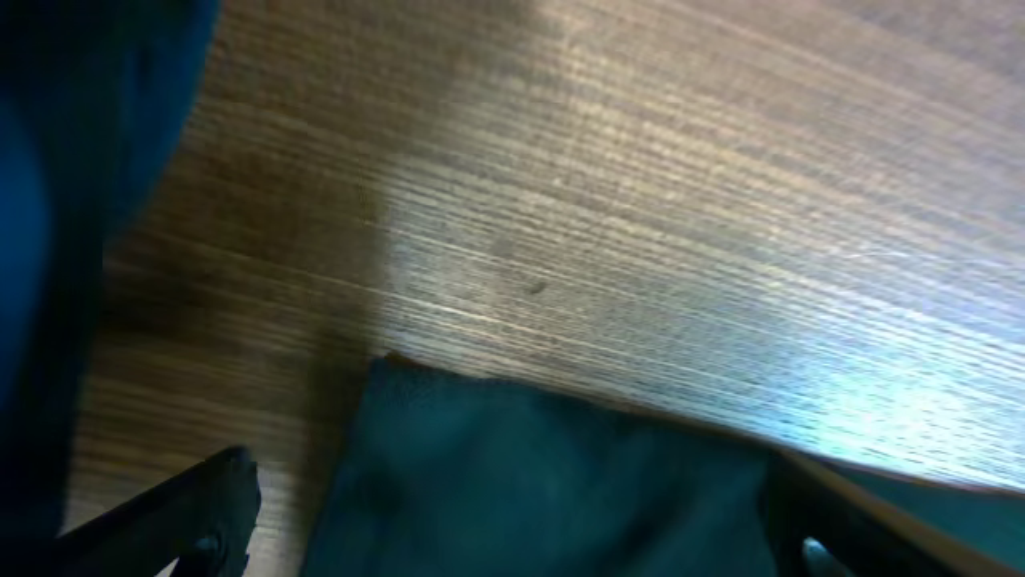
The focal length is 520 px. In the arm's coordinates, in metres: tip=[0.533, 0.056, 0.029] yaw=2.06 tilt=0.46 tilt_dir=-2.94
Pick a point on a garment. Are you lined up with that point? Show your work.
Garment: at (503, 480)
Going straight down, the gripper lands at: (488, 417)
Gap right in the picture ≈ 0.004 m
Gap up in the picture ≈ -0.017 m
Picture right, in the arm's axes = (cos(yaw), sin(yaw)) = (cos(2.06), sin(2.06)) = (-0.470, 0.883)
Picture up, in the arm's axes = (-sin(yaw), cos(yaw)) = (-0.883, -0.470)
Move = gap right · picture right + gap up · picture up = 0.004 · (-0.470, 0.883) + (-0.017) · (-0.883, -0.470) = (0.013, 0.012) m
Target = tip + move = (0.533, 0.056) + (0.013, 0.012) = (0.546, 0.068) m
Length of the move = √(0.013² + 0.012²) = 0.018 m
Lined up (within 0.02 m)? 0.018 < 0.02, so yes
